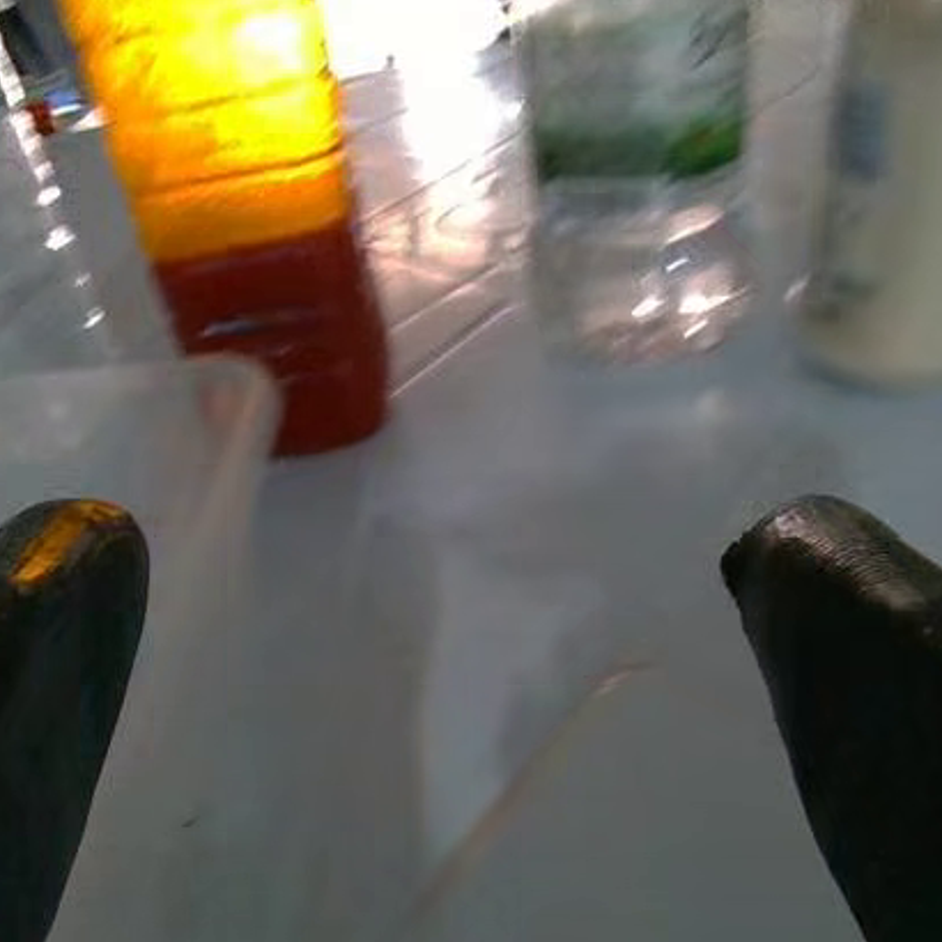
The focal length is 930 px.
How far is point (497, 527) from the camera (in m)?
0.206
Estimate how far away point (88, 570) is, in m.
0.084
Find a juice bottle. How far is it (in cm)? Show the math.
Position in the image: (224, 157)
Endpoints: (133, 211), (347, 169)
Apparent size = sqrt((347 - 133)^2 + (211 - 169)^2) = 218 px
Real size ≈ 5.3 cm
Depth = focal length * real size / apparent size = 930 * 5.3 / 218 = 22.6 cm
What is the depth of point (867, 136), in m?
0.205
